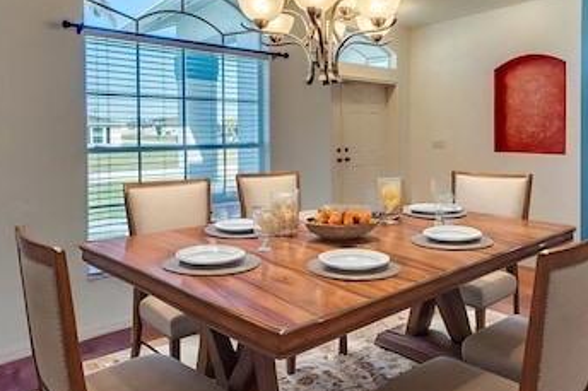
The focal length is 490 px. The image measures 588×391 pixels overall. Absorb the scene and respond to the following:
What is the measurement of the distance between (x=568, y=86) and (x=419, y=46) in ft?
7.36

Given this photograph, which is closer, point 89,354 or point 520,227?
point 520,227

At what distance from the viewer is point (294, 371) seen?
269cm

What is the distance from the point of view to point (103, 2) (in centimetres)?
332

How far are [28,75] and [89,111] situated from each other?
16.1 inches

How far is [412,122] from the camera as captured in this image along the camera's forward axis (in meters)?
6.52

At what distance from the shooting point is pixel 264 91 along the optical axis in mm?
4090

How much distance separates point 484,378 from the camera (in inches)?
58.7

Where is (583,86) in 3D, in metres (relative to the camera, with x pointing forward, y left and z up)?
(4.31, -2.85, 1.07)

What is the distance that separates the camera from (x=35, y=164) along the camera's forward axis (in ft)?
10.1

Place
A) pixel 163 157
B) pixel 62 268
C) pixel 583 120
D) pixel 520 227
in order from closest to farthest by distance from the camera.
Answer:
pixel 62 268 < pixel 520 227 < pixel 163 157 < pixel 583 120

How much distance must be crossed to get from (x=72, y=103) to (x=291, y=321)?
253cm

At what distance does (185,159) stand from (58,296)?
102 inches

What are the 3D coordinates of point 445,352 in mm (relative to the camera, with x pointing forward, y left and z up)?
(2570, -817, -831)

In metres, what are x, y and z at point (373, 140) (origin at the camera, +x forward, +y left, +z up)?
(6.32, -1.08, 0.74)

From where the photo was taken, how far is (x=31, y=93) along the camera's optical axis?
3.04m

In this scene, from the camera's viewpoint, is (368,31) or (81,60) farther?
(81,60)

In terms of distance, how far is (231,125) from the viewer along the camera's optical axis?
402cm

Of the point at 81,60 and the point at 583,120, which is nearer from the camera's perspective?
the point at 81,60

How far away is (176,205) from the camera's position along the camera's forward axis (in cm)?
274

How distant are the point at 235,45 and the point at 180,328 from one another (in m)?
2.42

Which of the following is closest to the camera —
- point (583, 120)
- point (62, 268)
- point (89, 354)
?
point (62, 268)

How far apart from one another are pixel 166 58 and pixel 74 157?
95 cm
